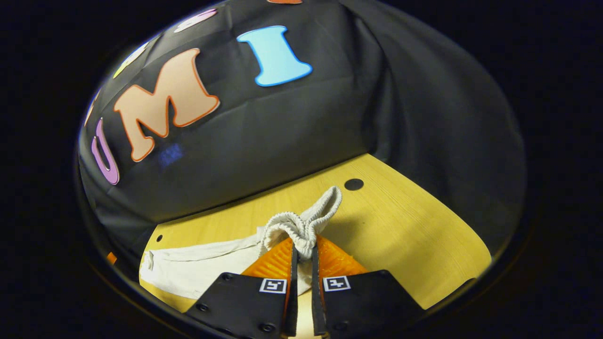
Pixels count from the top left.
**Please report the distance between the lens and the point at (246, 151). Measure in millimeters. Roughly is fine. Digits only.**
396

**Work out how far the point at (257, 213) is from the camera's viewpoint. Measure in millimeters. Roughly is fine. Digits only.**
411

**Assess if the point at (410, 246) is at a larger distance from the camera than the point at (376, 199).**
no

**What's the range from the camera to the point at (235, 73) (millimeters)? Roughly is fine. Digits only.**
294

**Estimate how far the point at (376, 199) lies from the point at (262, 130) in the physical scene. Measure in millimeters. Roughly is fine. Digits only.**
351

